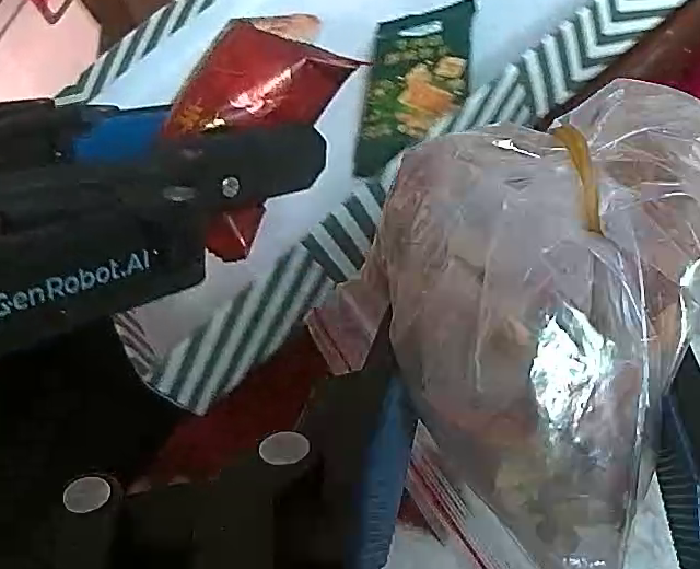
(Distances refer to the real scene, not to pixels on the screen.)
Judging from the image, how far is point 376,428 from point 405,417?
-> 16 millimeters
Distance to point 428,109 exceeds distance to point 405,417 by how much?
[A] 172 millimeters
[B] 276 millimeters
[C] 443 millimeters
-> A
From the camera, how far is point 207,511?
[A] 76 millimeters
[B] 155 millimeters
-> A
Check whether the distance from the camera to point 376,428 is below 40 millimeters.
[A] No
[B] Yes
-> A
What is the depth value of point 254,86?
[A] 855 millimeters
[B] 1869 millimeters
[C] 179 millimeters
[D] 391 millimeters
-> C
